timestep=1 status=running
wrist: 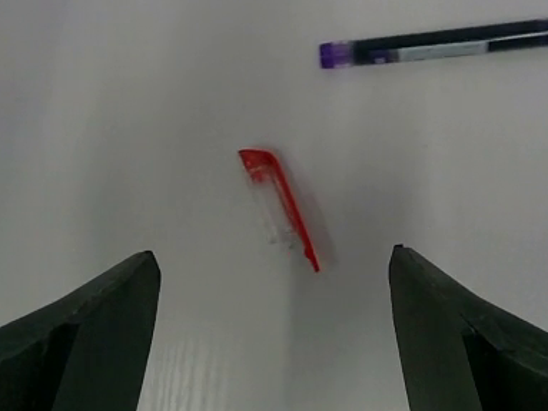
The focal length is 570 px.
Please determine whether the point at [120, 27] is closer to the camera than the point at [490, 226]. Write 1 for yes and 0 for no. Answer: 0
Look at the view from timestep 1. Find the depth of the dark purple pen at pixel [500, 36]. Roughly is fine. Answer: 19 cm.
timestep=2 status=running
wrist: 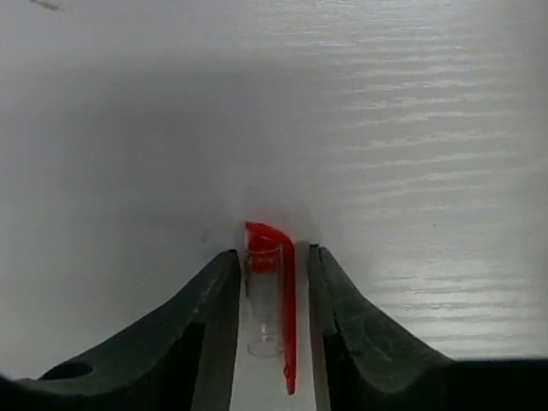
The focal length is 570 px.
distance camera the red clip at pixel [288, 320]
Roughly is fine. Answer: 15 cm.
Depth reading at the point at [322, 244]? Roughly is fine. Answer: 15 cm.
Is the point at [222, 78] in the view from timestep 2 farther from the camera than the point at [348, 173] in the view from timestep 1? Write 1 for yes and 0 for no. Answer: 0
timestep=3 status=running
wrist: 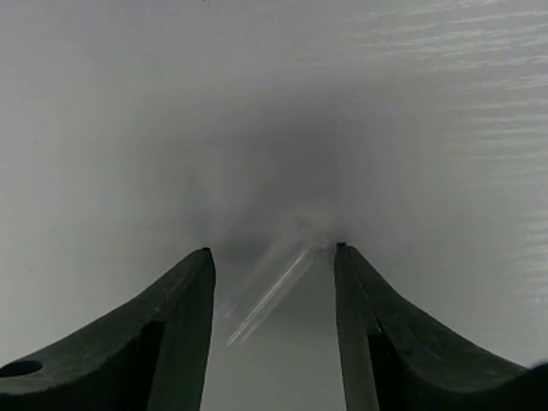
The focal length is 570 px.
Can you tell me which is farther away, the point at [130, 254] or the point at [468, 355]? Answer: The point at [130, 254].
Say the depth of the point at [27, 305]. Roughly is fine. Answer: 17 cm.
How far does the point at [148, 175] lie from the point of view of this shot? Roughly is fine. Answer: 15 cm.
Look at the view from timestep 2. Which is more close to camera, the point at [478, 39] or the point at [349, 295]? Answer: The point at [349, 295].
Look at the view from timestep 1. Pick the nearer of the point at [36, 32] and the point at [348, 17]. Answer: The point at [348, 17].
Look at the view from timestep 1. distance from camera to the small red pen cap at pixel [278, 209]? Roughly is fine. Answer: 21 cm.
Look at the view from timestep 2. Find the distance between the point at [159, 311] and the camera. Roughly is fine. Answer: 10 cm.
